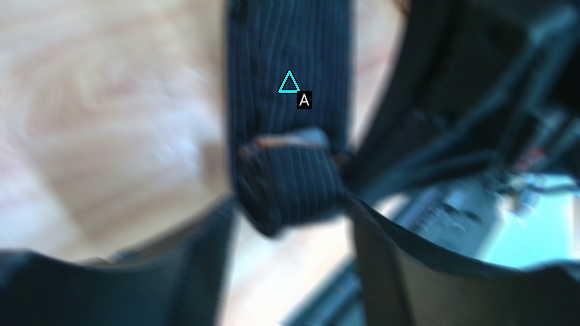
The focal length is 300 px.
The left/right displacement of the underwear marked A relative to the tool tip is 0.003 m left.
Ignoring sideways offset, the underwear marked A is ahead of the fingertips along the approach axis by 0.072 m.
